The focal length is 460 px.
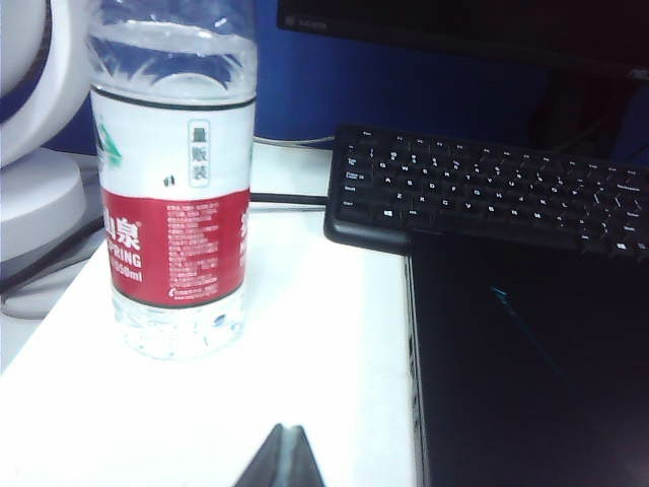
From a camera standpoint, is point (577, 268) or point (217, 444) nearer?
point (217, 444)

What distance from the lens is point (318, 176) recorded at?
0.466 m

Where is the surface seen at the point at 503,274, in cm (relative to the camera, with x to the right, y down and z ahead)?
(10.8, 1.9, 29.3)

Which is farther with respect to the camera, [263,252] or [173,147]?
[263,252]

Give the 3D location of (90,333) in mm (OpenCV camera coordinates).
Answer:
(-124, 45, 236)

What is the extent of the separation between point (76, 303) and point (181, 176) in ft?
0.415

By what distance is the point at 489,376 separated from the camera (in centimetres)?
21.4

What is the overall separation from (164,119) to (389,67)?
381mm

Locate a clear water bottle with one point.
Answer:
[174, 183]

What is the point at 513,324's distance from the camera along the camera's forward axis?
25.1 cm

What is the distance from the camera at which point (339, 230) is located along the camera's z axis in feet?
1.140

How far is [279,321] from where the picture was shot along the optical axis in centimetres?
26.7

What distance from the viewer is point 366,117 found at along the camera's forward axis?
0.524 meters

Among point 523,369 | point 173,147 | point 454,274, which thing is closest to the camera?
point 173,147

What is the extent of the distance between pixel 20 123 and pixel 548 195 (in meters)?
0.422

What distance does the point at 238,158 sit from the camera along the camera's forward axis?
7.42 inches

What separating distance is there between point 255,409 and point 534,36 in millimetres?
351

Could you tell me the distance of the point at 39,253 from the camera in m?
0.332
